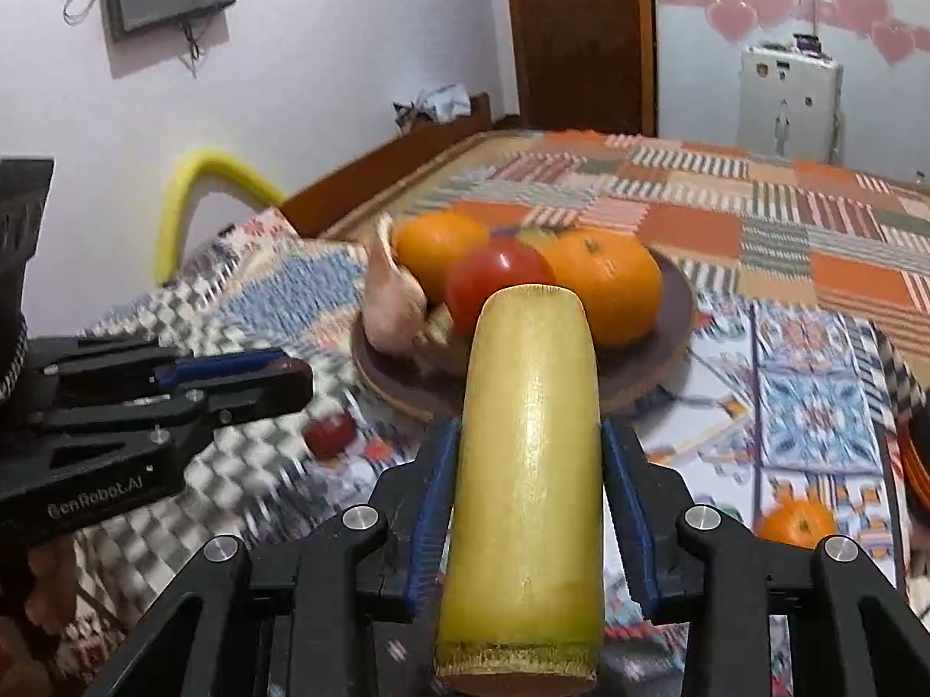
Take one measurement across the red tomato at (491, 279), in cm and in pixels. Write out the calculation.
Real span: about 4.5 cm
Opposite edges: (448, 308), (536, 250)
Apparent span = sqrt((536 - 448)^2 + (308 - 250)^2) = 105 px
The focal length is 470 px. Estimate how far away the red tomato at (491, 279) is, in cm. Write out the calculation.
Depth = focal length * real span / apparent span = 470 * 4.5 / 105 = 20.1 cm
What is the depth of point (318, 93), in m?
1.48
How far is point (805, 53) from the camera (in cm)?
127.2
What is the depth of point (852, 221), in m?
0.78
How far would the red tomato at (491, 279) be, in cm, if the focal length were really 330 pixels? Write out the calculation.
Depth = focal length * real span / apparent span = 330 * 4.5 / 105 = 14.1 cm
